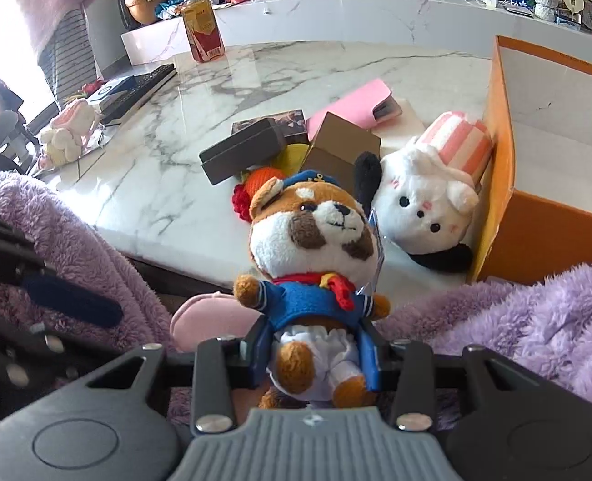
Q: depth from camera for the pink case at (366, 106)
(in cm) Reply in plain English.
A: The camera is separated from the pink case at (366, 106) by 35.4 cm.
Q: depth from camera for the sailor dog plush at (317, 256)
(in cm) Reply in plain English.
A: The camera is separated from the sailor dog plush at (317, 256) by 13.2 cm.
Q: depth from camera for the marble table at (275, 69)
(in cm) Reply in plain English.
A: The camera is separated from the marble table at (275, 69) by 59.9 cm.
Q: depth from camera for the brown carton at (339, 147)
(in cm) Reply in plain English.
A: The camera is separated from the brown carton at (339, 147) by 30.9 cm.
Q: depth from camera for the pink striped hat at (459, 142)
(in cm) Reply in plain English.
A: The camera is separated from the pink striped hat at (459, 142) by 22.3 cm.
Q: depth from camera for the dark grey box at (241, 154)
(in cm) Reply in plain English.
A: The camera is separated from the dark grey box at (241, 154) by 30.6 cm.
